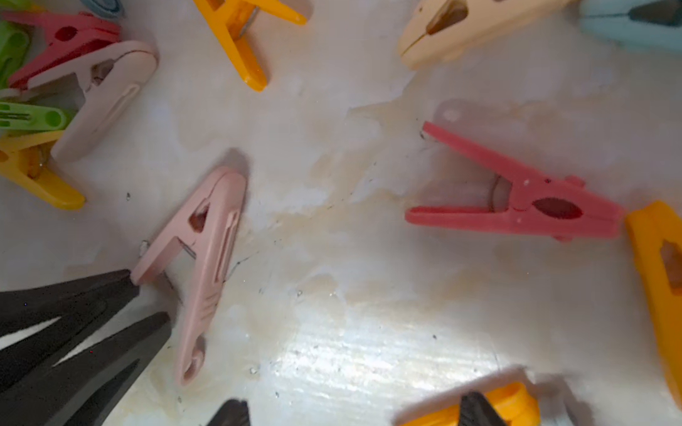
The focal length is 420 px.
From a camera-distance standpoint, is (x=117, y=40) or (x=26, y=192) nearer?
(x=117, y=40)

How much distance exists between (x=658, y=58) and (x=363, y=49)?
8.6cm

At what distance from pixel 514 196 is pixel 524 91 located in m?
0.031

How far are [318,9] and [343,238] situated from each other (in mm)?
75

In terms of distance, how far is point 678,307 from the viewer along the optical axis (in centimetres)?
10.8

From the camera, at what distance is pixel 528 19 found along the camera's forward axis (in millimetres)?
114

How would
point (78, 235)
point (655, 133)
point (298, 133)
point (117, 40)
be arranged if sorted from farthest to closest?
point (78, 235) > point (117, 40) > point (298, 133) > point (655, 133)

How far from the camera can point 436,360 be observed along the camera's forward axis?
143 mm

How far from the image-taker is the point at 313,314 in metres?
0.158

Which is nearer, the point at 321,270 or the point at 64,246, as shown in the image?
the point at 321,270

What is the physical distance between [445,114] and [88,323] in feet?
0.511

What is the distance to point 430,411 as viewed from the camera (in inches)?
5.74

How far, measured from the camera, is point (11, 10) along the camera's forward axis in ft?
0.594

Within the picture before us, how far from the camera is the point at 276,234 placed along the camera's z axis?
160mm

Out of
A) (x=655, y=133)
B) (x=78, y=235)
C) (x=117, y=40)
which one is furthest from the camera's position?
(x=78, y=235)

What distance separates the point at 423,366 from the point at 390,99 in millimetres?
85

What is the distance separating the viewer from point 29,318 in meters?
0.152

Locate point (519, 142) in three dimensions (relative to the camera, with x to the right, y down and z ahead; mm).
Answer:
(55, -20, 126)

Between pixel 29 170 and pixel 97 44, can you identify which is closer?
pixel 97 44

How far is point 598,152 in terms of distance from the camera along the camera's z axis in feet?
0.388

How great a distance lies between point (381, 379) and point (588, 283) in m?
0.074

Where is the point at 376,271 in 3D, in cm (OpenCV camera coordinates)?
(1.3, 1.8, 14.7)

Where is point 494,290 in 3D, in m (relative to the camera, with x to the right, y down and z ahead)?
(0.049, 0.023, 0.134)
